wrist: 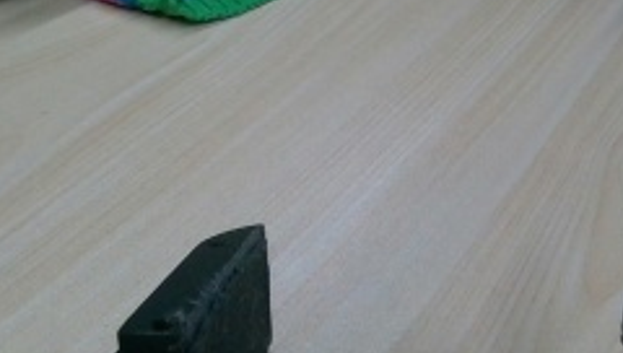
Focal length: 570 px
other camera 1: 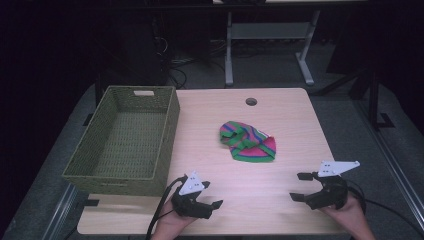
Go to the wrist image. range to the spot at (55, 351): 142 mm
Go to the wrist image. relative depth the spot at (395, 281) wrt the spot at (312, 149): -33 mm
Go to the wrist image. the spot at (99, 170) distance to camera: 180 mm
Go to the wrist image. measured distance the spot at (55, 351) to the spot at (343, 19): 155 mm
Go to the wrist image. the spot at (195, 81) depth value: 206 mm
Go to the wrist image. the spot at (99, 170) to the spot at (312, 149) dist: 63 mm
